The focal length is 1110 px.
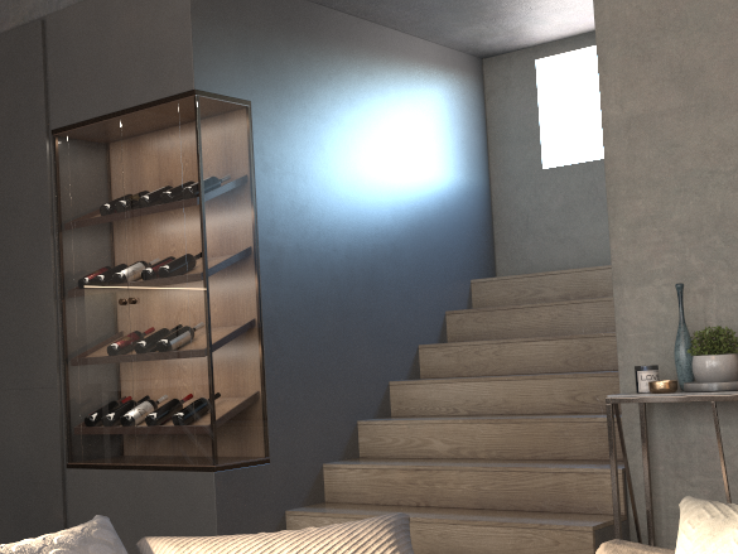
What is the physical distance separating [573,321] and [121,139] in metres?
2.45

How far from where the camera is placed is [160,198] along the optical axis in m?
4.90

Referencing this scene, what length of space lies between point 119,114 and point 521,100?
253cm

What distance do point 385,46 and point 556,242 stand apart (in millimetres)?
1499

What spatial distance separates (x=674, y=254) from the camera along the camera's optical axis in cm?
423

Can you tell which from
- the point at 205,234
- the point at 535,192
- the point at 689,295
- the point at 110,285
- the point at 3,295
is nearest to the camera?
the point at 689,295

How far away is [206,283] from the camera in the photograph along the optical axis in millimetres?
4719

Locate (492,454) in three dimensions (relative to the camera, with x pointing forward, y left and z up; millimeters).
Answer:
(4980, -553, -797)

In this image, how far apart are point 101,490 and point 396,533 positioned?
3.34m

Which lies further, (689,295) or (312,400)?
(312,400)

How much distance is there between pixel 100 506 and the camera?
16.7 ft

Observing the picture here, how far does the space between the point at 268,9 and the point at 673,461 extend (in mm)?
2711

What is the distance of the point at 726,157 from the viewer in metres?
4.12

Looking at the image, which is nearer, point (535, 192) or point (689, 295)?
point (689, 295)

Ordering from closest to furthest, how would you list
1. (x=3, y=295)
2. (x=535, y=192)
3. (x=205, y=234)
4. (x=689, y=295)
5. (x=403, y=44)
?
1. (x=689, y=295)
2. (x=205, y=234)
3. (x=3, y=295)
4. (x=403, y=44)
5. (x=535, y=192)

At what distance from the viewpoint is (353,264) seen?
18.2ft

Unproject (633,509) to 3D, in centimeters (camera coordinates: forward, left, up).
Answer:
(411, -98, -86)

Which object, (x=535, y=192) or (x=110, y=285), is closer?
(x=110, y=285)

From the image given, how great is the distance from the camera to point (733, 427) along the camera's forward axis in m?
4.08

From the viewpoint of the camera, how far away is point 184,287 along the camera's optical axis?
189 inches

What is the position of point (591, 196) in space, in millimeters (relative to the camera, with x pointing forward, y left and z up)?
(6277, -1240, 450)

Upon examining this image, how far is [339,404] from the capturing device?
211 inches

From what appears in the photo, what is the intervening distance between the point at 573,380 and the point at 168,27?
7.84 ft
